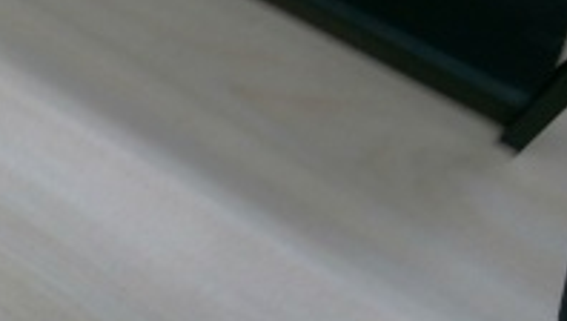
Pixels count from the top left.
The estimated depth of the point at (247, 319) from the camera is 7.7 in.
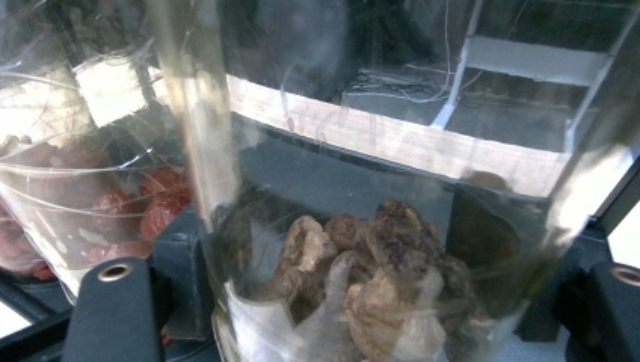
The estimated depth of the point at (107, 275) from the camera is 2.4 in.
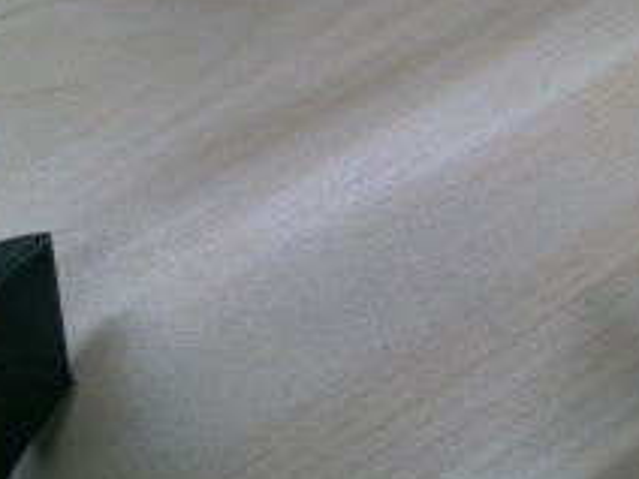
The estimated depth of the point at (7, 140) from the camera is 4.6 in.
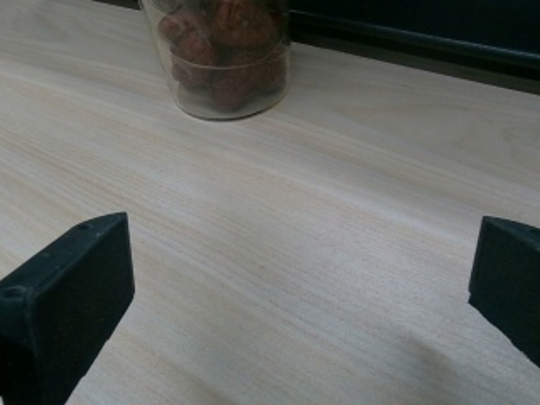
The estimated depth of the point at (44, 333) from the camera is 2.2 in.
